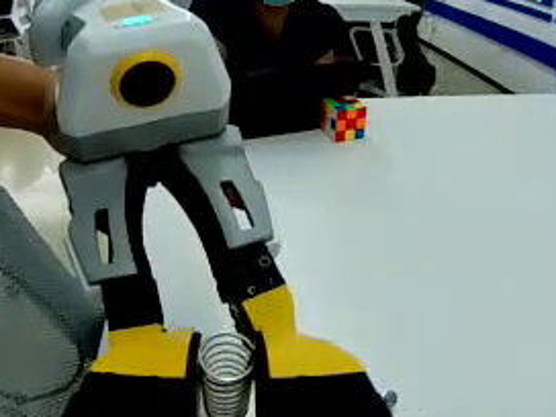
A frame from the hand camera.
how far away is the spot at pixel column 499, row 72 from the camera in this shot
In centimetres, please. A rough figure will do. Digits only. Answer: 307
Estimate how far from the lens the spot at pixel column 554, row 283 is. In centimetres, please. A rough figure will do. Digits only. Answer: 40
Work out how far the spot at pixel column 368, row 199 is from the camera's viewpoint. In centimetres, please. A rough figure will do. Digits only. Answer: 55
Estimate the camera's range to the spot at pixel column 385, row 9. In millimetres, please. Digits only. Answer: 2025
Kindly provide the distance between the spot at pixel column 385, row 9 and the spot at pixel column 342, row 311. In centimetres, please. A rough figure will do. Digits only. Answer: 204
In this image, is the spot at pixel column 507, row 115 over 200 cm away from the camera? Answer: No
